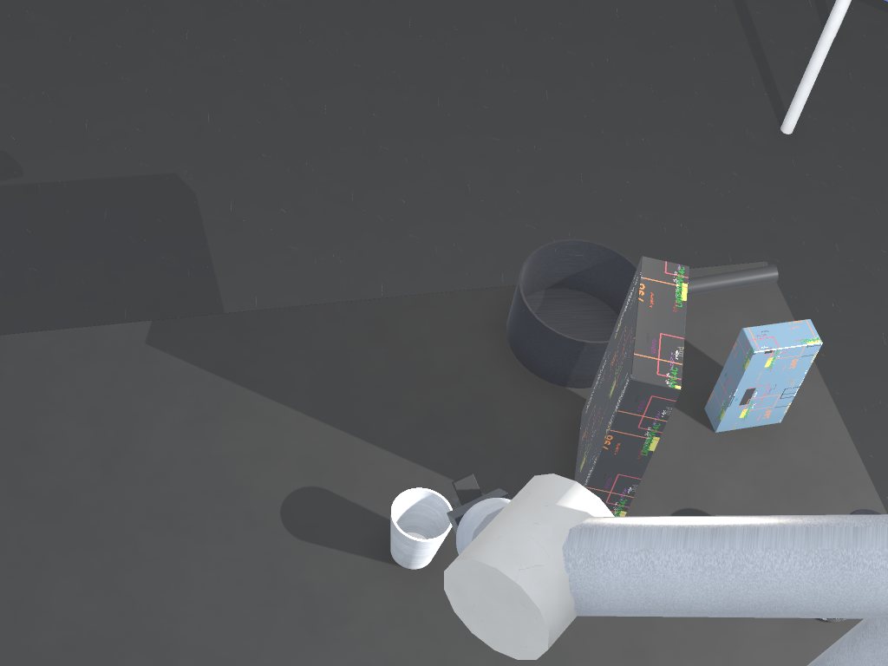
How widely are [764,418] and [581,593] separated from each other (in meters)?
0.97

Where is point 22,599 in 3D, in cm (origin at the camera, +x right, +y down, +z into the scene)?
(-45.8, 28.9, 198.1)

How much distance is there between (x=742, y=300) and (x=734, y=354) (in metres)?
0.24

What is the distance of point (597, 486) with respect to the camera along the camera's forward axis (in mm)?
2086

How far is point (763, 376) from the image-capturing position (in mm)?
2219

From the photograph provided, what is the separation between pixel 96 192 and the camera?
3641mm

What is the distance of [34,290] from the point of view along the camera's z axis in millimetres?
3459

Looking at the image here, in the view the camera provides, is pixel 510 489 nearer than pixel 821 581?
No

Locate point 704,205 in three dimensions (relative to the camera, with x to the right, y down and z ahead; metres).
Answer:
(0.558, -0.272, 3.913)

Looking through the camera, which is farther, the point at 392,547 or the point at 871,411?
the point at 871,411

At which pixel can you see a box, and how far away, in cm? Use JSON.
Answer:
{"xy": [762, 375], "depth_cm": 221.5}

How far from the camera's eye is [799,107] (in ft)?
13.25

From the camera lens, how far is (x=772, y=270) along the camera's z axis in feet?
7.59

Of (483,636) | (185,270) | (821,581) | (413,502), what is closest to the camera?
(821,581)

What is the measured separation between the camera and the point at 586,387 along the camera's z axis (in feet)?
7.55

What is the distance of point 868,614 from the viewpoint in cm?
132.9

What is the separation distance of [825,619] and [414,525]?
19.47 inches

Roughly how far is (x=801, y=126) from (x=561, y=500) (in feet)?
9.44
